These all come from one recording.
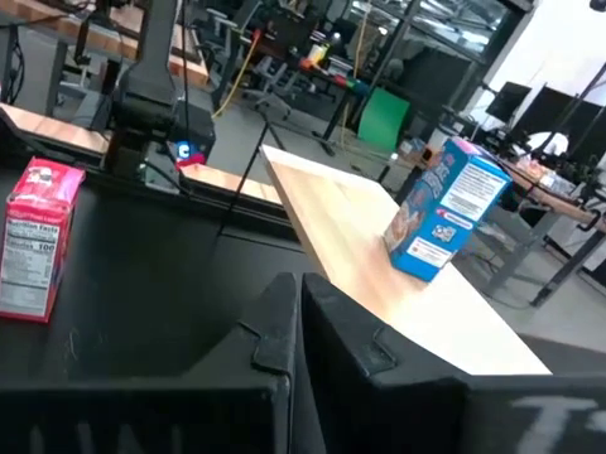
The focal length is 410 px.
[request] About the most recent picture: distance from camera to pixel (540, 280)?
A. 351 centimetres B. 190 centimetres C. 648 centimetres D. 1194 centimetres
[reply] A. 351 centimetres
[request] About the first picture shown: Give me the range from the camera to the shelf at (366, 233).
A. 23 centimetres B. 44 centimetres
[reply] B. 44 centimetres
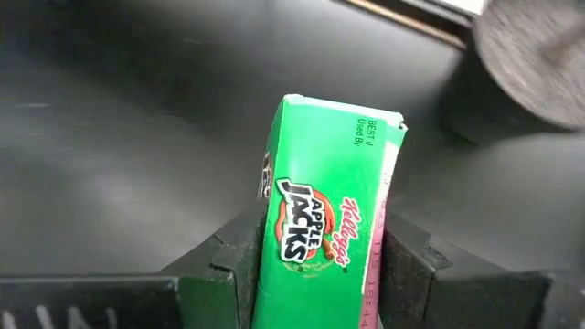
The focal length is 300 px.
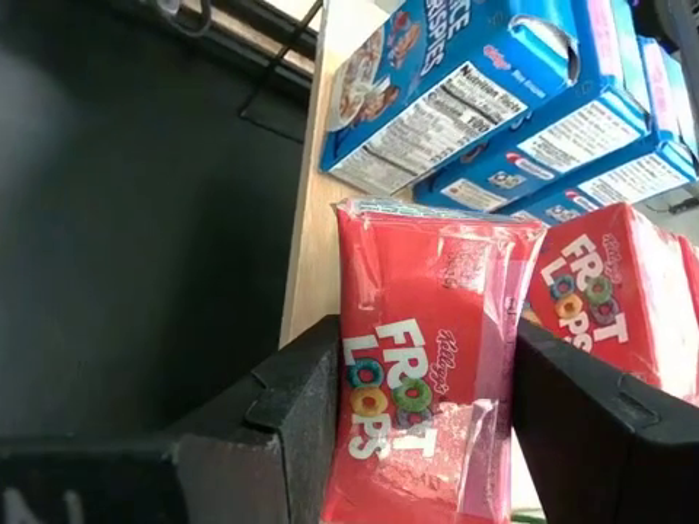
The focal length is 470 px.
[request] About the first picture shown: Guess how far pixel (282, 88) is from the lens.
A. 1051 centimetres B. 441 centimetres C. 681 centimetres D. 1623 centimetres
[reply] B. 441 centimetres
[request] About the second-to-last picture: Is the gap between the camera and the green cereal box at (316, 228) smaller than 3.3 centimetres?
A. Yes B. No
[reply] B. No
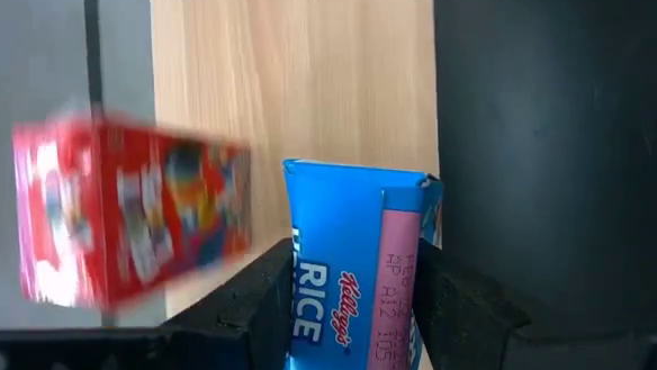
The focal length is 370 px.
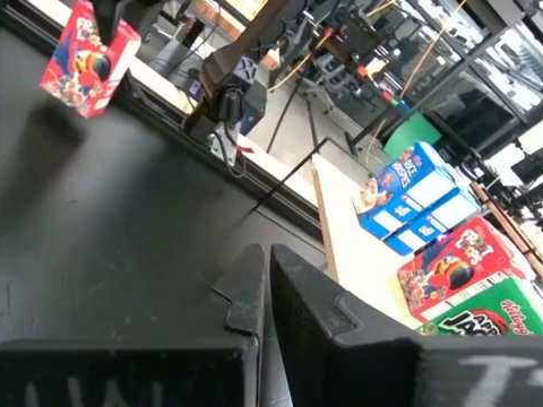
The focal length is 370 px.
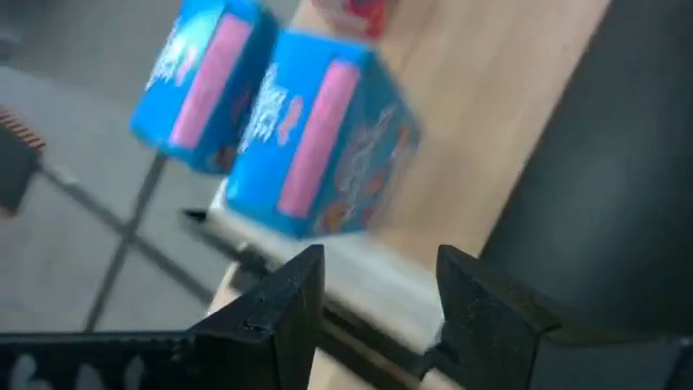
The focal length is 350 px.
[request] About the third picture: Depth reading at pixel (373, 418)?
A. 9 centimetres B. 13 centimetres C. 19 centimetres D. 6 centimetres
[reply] A. 9 centimetres
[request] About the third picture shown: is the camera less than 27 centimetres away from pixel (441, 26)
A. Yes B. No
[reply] A. Yes
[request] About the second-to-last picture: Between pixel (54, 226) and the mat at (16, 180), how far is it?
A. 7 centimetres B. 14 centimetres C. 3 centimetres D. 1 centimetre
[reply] A. 7 centimetres
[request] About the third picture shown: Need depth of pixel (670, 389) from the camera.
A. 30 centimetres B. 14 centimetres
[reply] B. 14 centimetres
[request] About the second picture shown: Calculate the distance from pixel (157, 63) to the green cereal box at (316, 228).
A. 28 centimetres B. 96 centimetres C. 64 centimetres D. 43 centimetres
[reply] A. 28 centimetres
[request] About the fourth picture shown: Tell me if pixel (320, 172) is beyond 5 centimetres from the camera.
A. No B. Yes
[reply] B. Yes
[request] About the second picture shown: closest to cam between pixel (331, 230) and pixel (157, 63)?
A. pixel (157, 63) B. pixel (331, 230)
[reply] B. pixel (331, 230)
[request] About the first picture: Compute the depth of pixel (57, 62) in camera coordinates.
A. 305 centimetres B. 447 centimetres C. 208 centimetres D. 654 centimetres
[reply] C. 208 centimetres
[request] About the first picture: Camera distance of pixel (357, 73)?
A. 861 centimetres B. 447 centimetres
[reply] B. 447 centimetres
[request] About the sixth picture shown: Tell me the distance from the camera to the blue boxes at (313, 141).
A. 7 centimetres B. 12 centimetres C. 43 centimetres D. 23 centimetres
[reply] B. 12 centimetres
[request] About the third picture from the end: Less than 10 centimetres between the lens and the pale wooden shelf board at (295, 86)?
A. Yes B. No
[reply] B. No
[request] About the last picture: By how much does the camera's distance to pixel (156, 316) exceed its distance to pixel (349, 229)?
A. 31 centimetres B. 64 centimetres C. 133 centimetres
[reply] C. 133 centimetres
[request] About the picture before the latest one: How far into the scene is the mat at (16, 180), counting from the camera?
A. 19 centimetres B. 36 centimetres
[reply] B. 36 centimetres
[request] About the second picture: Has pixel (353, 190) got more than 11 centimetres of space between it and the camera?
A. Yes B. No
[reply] B. No
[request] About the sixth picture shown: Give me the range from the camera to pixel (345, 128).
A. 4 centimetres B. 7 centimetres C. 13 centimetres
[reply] C. 13 centimetres
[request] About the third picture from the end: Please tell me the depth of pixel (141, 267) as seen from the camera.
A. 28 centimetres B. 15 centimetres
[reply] B. 15 centimetres
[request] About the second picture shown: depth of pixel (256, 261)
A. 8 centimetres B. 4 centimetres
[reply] A. 8 centimetres
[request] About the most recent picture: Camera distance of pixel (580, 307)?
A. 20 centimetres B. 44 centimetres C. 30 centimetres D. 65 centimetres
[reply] A. 20 centimetres
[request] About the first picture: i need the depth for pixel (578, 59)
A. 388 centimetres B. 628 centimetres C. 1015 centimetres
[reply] A. 388 centimetres
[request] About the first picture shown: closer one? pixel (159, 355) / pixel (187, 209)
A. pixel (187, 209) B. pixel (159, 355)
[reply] B. pixel (159, 355)
